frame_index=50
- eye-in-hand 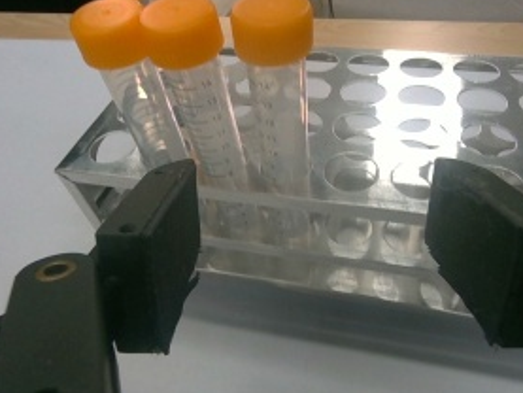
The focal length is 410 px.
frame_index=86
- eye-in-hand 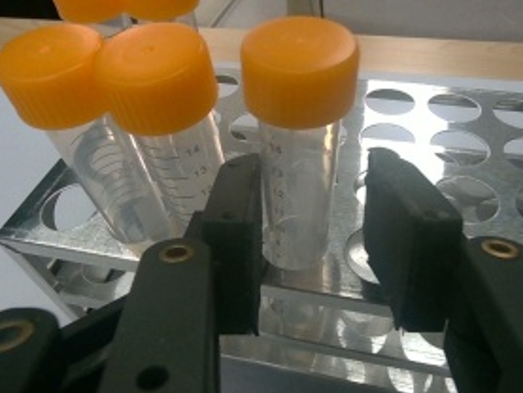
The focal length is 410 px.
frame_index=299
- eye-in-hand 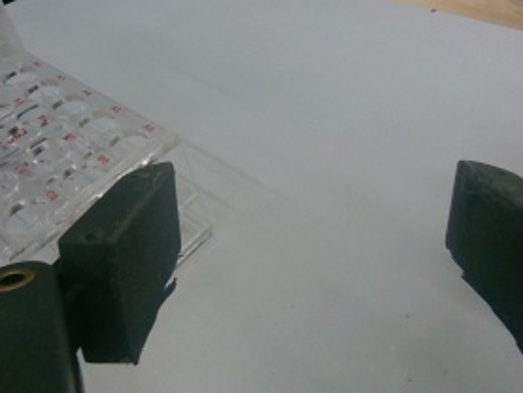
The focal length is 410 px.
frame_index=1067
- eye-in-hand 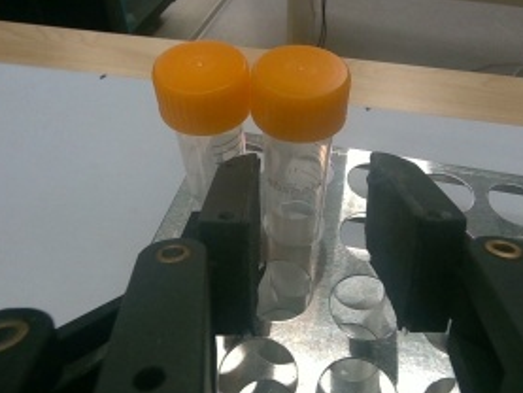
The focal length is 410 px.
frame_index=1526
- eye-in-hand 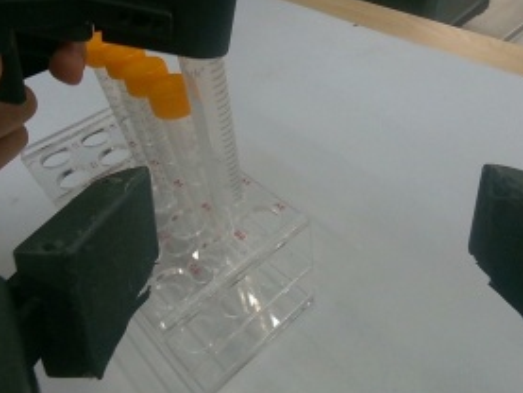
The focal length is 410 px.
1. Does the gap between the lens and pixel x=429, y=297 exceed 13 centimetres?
yes
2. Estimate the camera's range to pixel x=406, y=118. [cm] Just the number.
33.9
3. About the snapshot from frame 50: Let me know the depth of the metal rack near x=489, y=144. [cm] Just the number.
14.3
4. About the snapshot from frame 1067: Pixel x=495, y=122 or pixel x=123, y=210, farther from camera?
pixel x=495, y=122
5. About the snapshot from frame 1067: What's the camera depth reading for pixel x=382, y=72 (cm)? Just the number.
35.4
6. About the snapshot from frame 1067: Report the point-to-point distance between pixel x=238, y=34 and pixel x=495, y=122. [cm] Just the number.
163.6
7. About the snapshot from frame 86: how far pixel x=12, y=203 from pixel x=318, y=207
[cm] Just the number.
21.6
